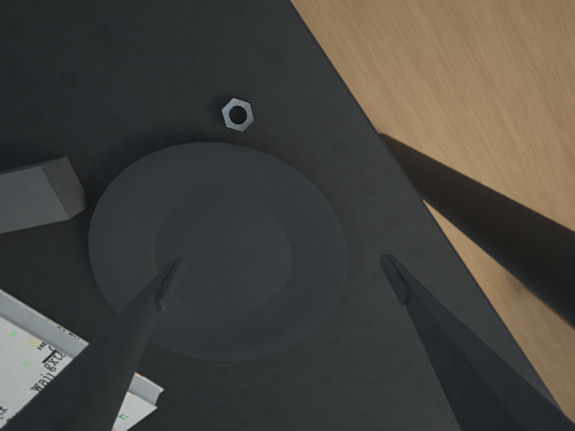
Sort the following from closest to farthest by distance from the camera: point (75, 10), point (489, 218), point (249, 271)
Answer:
1. point (75, 10)
2. point (249, 271)
3. point (489, 218)

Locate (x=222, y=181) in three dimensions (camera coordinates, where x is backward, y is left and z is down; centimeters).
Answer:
(-18.5, 4.0, -2.1)

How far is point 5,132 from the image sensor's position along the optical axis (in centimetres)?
18.1

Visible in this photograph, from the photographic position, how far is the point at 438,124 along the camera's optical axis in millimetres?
1058

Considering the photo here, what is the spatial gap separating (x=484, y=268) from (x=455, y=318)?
148.4 centimetres

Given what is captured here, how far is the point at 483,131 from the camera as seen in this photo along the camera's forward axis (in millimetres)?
1070

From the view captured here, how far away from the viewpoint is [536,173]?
1.137 metres

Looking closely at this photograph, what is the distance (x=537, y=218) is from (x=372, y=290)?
329mm

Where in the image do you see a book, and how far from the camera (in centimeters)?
(44, 357), 23.1 centimeters

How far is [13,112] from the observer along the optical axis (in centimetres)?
17.6

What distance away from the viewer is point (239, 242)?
20.9 cm

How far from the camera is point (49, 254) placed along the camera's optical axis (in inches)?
8.45

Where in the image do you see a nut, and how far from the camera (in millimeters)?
(230, 119), 172 millimeters

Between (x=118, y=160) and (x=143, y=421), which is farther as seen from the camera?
(x=143, y=421)

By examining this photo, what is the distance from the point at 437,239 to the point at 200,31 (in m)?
0.198

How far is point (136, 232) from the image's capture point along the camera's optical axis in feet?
0.651

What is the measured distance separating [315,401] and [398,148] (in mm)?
735

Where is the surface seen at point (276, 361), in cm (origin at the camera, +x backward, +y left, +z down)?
(-26.1, 0.9, 12.6)

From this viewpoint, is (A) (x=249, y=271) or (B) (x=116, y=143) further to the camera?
(A) (x=249, y=271)
